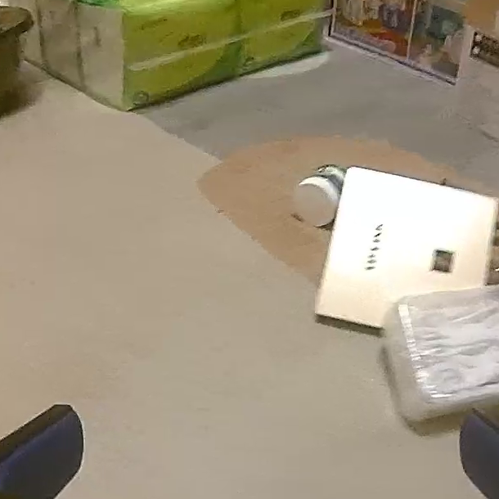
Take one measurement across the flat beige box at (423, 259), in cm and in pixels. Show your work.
True span ≈ 8.8 cm
Endpoints: (331, 238), (487, 274)
Span in the image = √((487 − 331)² + (274 − 238)²) = 160 px
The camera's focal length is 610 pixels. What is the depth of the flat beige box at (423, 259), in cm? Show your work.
Depth = focal length × true span / span in the image = 610 × 8.8 / 160 = 33.5 cm
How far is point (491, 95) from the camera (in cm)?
50.4
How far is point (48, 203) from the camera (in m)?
0.401
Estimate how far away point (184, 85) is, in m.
0.535
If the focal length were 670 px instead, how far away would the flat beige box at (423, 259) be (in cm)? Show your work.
Depth = focal length × true span / span in the image = 670 × 8.8 / 160 = 36.9 cm
